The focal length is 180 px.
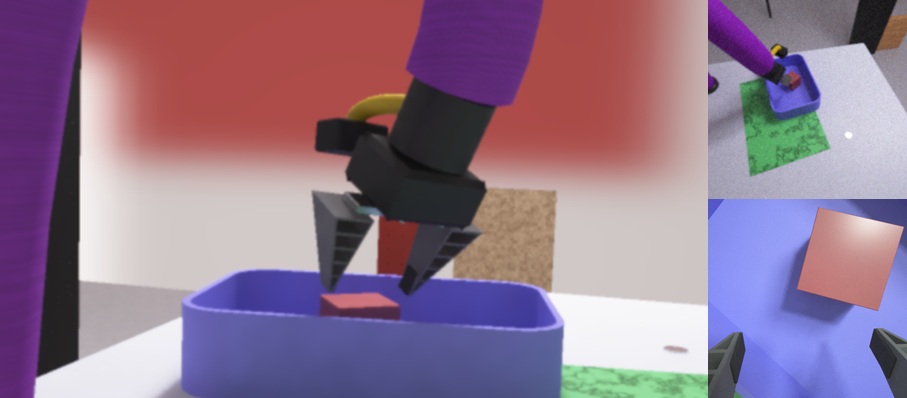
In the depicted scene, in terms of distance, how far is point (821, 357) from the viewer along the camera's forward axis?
16.2cm

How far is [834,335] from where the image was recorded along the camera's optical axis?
161mm

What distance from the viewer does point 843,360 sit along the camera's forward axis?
0.533 feet

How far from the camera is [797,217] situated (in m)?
0.15

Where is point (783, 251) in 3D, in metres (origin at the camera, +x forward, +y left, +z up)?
(0.156, 0.021, 0.041)

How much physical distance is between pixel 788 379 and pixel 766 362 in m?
0.02

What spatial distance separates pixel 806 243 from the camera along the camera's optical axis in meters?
0.16

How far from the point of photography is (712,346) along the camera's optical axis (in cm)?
11.3

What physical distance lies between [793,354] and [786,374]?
0.02m

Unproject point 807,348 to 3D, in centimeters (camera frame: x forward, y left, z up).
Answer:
(16.2, 0.0, -4.4)

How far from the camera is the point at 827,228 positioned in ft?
0.35

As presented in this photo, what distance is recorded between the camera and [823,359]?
163mm

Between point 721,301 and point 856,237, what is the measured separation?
0.404 ft

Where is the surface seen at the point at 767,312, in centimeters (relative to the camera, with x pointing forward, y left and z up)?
(16.0, 3.5, -1.2)

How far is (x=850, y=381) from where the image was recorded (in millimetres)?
164
